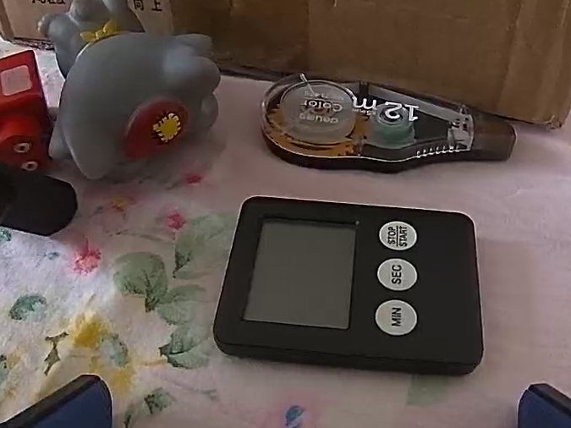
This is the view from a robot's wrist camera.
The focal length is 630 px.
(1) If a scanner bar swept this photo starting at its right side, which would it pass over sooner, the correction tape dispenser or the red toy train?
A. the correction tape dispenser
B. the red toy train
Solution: A
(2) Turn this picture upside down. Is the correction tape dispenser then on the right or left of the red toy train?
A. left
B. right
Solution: A
